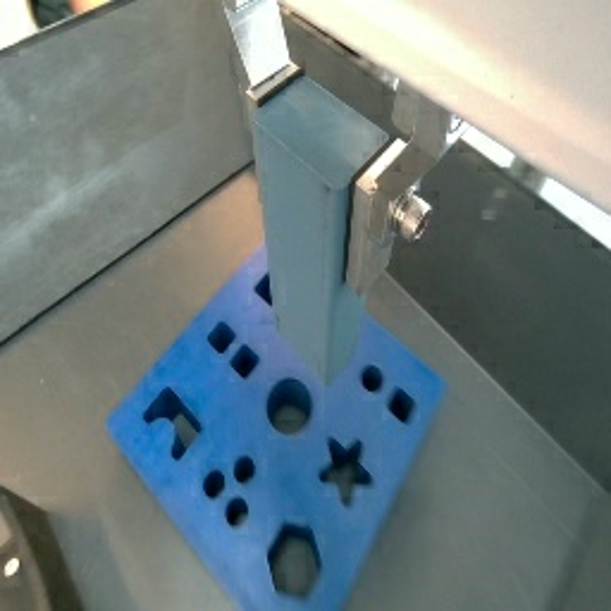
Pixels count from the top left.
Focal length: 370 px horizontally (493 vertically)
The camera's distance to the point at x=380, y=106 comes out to 41 centimetres.
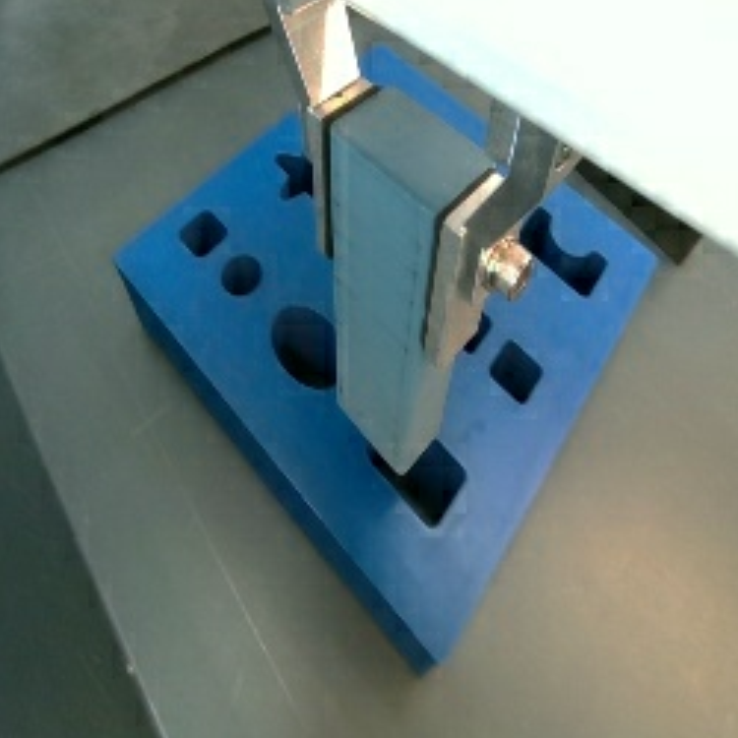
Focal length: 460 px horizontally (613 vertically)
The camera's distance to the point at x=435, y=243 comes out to 11 centimetres.
